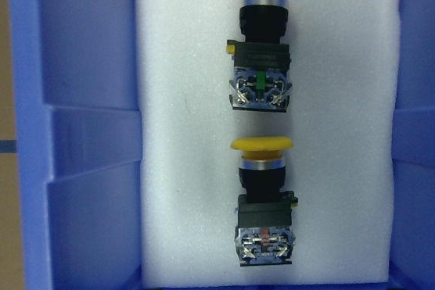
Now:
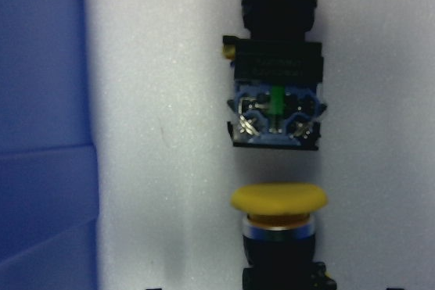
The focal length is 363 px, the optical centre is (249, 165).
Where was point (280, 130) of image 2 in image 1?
[263, 100]
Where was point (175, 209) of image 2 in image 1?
[194, 155]
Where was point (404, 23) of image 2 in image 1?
[349, 30]
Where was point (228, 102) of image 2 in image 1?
[230, 81]
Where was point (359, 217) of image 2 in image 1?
[318, 162]
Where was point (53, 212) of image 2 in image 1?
[121, 148]
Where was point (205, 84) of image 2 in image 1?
[215, 70]
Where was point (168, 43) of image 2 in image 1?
[191, 42]
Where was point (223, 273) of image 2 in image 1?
[225, 199]
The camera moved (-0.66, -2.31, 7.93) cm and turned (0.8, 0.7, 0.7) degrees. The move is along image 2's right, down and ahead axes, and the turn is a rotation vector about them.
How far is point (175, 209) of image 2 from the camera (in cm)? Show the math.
Same point in image 1: (194, 155)
Lens distortion: small
With the camera's turn undone = (194, 155) rotated by (-0.8, -0.7, -0.7) degrees = (189, 161)
Parallax in y = 161 - 209 = -48 px
Pixels from centre = 161 - 165 = -4 px
Depth = (focal length * move down - pixels from centre * move ahead) / parallax = (363 * (-2.31) - (-4) * 7.93) / (-48) = (-838.53 - (-31.72)) / (-48) = -806.81 / (-48) = 16.8 cm
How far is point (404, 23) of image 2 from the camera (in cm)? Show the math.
Same point in image 1: (349, 30)
Lens distortion: small
With the camera's turn undone = (349, 30) rotated by (-0.8, -0.7, -0.7) degrees = (342, 35)
Parallax in x = 342 - 404 = -62 px
Pixels from centre = 342 - 249 = 93 px
Depth = (focal length * move right - pixels from centre * move ahead) / parallax = (363 * (-0.66) - 93 * 7.93) / (-62) = (-239.58 - 737.49) / (-62) = -977.07 / (-62) = 15.8 cm
